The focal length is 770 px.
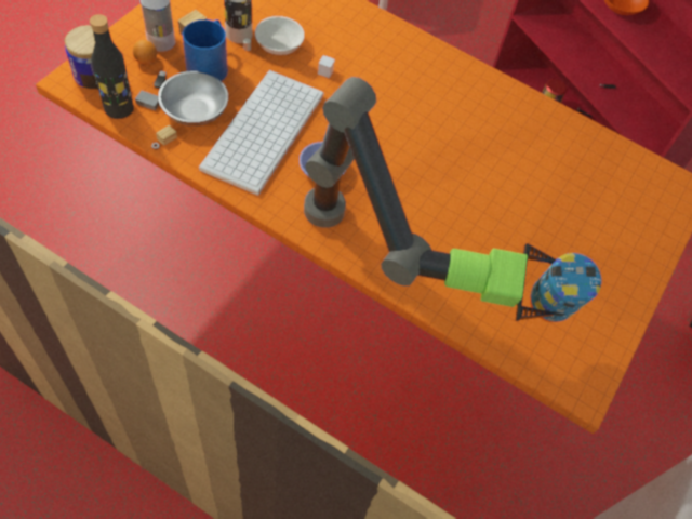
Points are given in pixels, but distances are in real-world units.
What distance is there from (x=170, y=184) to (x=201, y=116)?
85.3 centimetres

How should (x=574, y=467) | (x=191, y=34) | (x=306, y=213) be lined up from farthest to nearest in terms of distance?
1. (x=574, y=467)
2. (x=191, y=34)
3. (x=306, y=213)

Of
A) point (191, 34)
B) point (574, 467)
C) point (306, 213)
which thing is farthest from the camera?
point (574, 467)

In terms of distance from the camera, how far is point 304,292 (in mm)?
2267

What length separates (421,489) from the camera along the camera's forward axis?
6.550 ft

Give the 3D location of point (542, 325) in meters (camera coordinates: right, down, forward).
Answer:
(0.367, 0.124, 1.429)

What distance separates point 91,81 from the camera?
159.9 cm

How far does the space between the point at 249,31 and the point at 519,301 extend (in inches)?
35.10

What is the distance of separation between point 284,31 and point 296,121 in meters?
0.272

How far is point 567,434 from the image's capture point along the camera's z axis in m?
2.109

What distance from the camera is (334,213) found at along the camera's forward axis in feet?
4.842

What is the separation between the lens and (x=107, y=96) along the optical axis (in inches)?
60.50

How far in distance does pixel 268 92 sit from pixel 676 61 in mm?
1249

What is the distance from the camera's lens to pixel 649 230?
156.7 cm

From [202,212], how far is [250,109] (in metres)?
0.820

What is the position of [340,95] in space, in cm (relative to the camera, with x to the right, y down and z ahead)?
(-0.9, -25.6, 120.8)

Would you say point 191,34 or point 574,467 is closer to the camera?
point 191,34

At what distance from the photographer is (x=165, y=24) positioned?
1.644 metres

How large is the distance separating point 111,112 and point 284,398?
2.953ft

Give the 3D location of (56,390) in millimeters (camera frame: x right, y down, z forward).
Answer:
(-681, 310, 1852)

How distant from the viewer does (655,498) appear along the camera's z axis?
1501mm

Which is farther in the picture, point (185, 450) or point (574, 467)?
point (574, 467)
